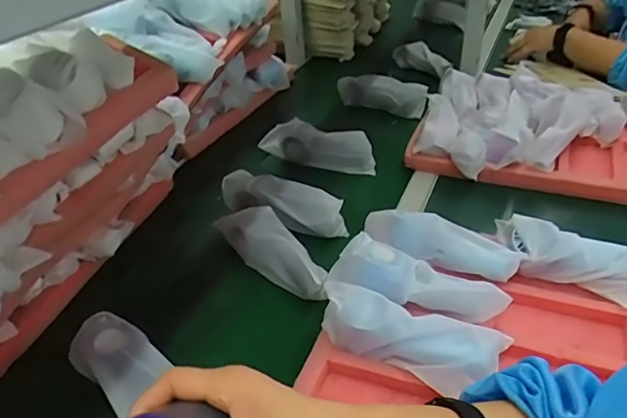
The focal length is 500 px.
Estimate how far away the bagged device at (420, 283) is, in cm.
55.9
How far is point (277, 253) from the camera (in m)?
0.629
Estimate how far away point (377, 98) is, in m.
1.020
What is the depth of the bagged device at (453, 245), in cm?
61.6
